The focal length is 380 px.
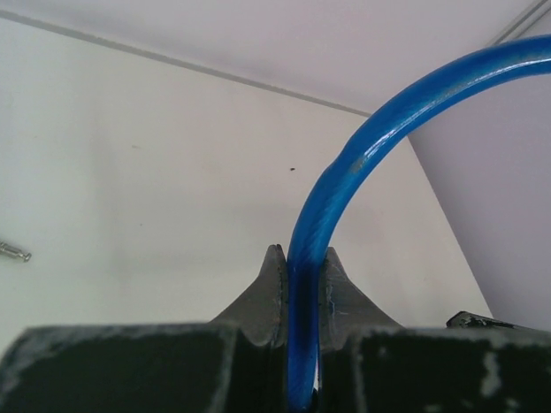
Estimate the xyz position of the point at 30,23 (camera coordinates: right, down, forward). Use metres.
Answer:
(-0.330, -0.248, 0.546)

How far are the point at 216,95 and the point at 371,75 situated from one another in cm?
34.8

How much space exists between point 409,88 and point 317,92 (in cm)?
72.9

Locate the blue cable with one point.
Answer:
[305,262]

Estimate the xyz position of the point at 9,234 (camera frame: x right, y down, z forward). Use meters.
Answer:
(-0.255, 0.027, 0.388)

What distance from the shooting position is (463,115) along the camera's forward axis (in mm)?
859

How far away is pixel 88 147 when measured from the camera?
479 mm

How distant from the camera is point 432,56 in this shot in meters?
0.778

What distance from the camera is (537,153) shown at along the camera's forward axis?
72.1 cm

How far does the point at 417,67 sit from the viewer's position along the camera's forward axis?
80.0 cm

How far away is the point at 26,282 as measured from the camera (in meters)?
0.374

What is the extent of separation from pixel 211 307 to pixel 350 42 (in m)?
0.540

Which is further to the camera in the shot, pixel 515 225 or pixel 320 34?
pixel 515 225

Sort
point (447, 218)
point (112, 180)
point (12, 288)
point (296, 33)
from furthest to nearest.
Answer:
1. point (447, 218)
2. point (296, 33)
3. point (112, 180)
4. point (12, 288)

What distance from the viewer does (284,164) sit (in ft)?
2.106

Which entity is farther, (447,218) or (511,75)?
(447,218)

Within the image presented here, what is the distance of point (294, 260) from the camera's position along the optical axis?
4.55 inches

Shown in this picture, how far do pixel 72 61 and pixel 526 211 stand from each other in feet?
2.744
